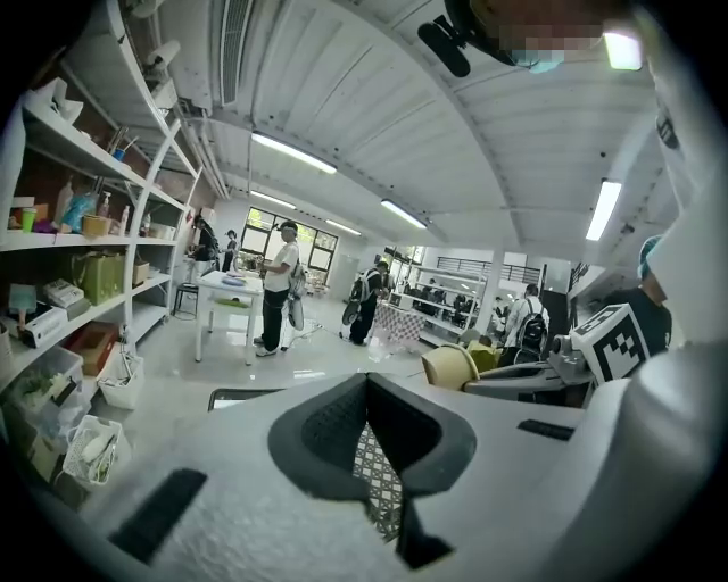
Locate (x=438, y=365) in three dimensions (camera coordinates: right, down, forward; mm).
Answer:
(92, 94, 188)

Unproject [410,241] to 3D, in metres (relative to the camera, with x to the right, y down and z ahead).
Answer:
(1.320, -1.308, 4.607)

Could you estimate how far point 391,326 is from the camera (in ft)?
9.299

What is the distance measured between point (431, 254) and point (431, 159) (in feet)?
10.813

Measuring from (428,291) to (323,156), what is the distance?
367.5cm

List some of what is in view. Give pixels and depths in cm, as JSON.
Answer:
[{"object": "white table", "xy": [228, 283], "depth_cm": 132.0}]

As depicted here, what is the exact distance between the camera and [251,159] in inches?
98.58

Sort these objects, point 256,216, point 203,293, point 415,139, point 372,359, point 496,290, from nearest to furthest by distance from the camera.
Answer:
point 203,293 → point 415,139 → point 372,359 → point 496,290 → point 256,216

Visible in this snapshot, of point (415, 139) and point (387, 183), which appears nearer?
point (415, 139)

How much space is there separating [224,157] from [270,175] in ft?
3.523

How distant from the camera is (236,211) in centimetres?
399.3

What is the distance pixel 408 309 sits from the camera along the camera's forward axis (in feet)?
10.169

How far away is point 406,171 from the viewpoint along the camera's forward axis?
7.367ft

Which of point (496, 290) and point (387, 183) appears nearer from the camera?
point (387, 183)

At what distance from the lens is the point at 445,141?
1469 mm

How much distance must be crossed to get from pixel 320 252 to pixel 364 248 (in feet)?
4.359

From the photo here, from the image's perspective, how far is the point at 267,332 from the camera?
1718 mm

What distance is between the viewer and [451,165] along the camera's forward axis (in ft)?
5.959
